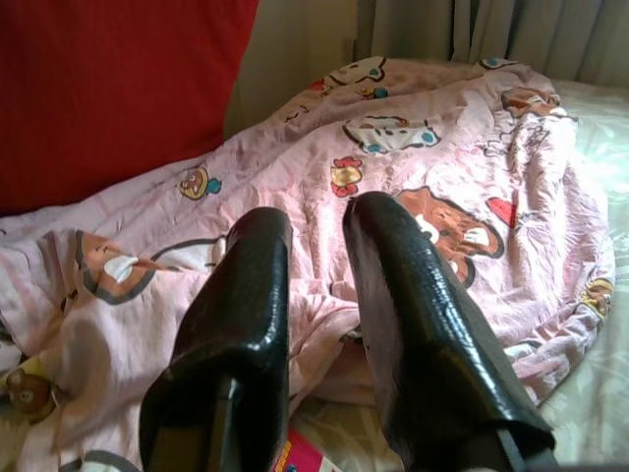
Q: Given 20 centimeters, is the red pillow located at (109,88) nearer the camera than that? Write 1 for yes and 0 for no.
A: 0
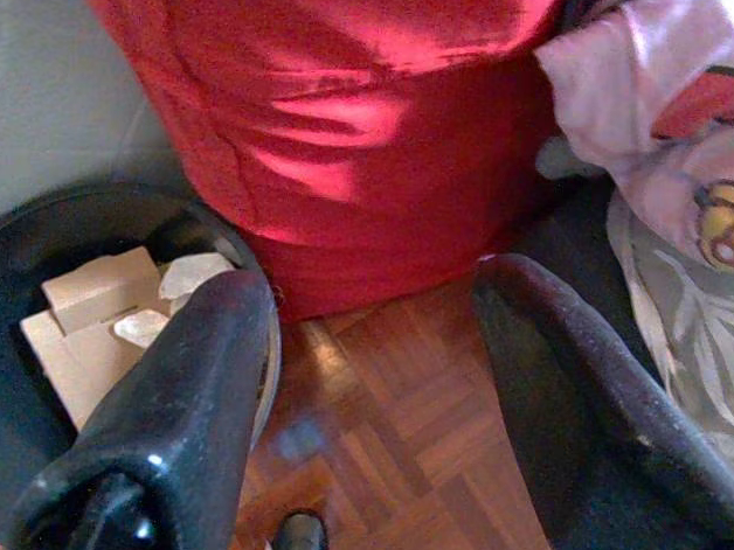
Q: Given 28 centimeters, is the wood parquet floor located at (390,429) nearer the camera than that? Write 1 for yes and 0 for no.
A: 0
